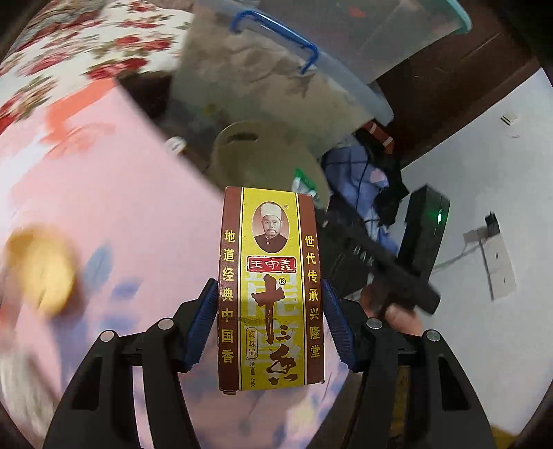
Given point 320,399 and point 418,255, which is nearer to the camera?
point 418,255

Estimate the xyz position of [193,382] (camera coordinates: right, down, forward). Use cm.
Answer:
(-6.8, 13.2, 14.3)

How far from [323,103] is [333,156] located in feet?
1.127

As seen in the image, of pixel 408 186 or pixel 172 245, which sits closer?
pixel 172 245

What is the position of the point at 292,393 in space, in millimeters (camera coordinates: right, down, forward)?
(24, 177, 183)

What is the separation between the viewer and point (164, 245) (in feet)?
0.604

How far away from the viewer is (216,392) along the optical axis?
149 mm

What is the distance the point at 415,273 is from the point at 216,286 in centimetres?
17.3

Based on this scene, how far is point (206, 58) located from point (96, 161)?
0.300 metres

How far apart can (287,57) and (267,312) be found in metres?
0.370

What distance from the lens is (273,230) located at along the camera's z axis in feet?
0.404

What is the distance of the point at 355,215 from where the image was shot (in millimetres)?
724

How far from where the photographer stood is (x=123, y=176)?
0.185 meters

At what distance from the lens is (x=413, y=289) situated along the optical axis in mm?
154

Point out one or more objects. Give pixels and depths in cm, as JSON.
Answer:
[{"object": "pink bed sheet", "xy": [114, 207], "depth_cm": 16.9}, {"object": "brown-and-yellow spice box", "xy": [270, 286], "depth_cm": 10.9}]

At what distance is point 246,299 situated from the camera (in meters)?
0.105

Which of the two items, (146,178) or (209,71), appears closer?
(146,178)

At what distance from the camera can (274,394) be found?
174 mm
